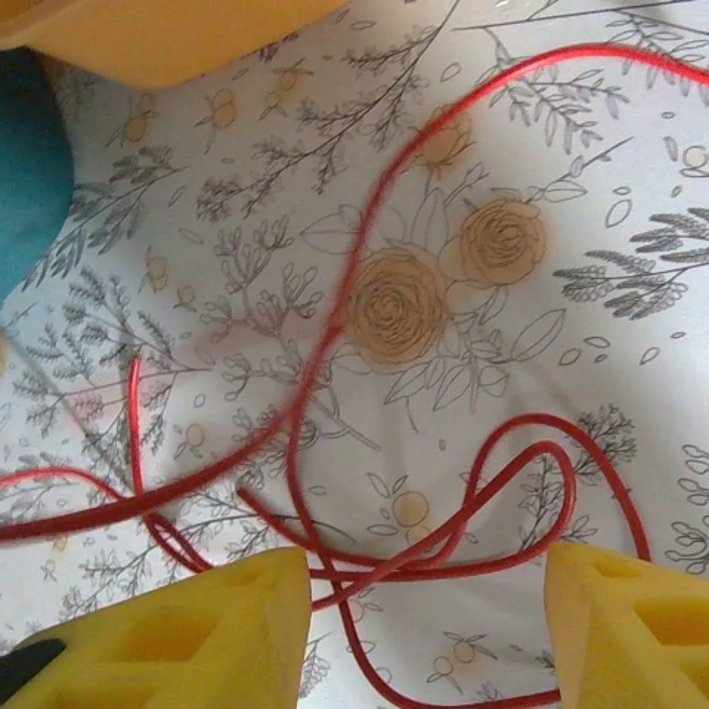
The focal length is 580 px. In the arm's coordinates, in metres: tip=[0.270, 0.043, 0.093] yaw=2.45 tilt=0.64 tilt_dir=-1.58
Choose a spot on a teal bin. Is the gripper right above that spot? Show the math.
Teal bin: pixel (8, 154)
Spot straight below the gripper: (545, 487)
Gap right in the picture ≈ -0.188 m
Gap up in the picture ≈ 0.119 m
Picture right, in the arm's axes = (cos(yaw), sin(yaw)) = (cos(2.45), sin(2.45)) = (-0.770, 0.638)
Picture up, in the arm's axes = (-sin(yaw), cos(yaw)) = (-0.638, -0.770)
Move = gap right × picture right + gap up × picture up = -0.188 × (-0.770, 0.638) + 0.119 × (-0.638, -0.770) = (0.069, -0.212) m
Goal = tip + move = (0.270, 0.043) + (0.069, -0.212) = (0.339, -0.169) m
Length of the move = √(0.069² + (-0.212)²) = 0.223 m
Lined up (within 0.02 m)? 0.223 ≥ 0.02, so no
